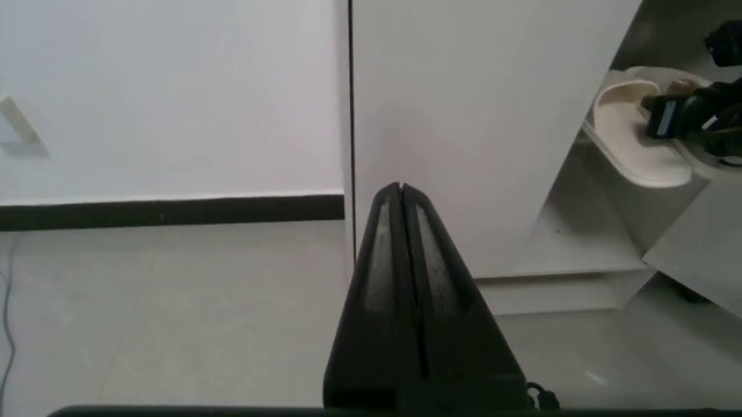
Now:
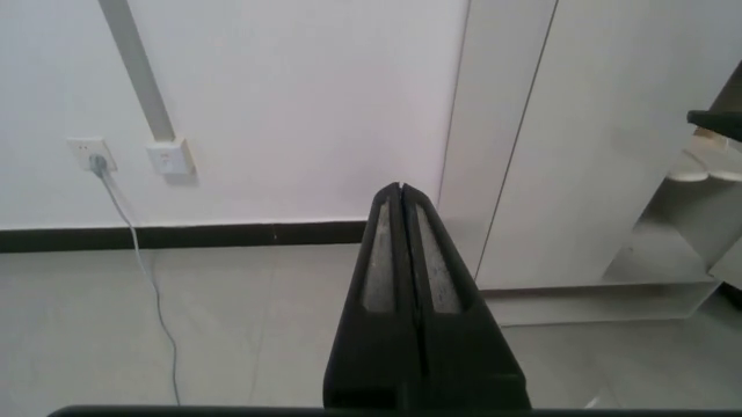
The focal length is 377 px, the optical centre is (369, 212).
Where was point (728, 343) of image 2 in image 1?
[669, 339]
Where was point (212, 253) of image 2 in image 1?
[86, 235]
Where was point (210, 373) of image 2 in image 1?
[50, 379]
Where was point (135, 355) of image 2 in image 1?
out of view
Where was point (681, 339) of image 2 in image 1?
[615, 336]
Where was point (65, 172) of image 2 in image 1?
out of view
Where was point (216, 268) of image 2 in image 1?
[85, 253]
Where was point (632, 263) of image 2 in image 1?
[556, 249]
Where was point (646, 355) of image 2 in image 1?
[572, 354]
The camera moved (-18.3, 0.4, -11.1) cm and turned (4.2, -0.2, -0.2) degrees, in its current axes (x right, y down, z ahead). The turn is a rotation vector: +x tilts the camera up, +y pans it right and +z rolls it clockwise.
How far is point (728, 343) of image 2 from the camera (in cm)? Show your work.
Match in image 1: (669, 339)
Lens distortion: too large to triangulate
Estimated depth ~ 67.9 cm
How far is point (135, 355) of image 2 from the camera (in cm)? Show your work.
Match in image 1: out of view, so can't triangulate
Estimated depth ~ 62.7 cm
